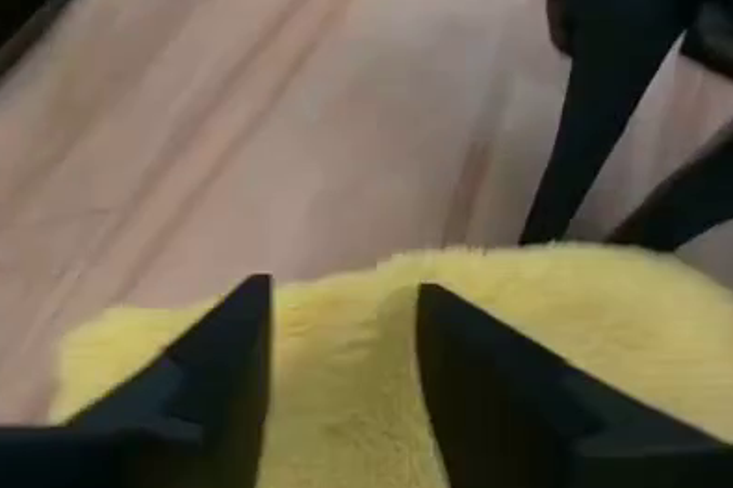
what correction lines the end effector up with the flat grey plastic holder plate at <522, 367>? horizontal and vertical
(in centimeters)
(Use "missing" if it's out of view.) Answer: missing
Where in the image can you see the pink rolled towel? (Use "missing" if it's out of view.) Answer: missing
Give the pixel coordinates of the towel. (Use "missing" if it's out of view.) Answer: <359, 390>
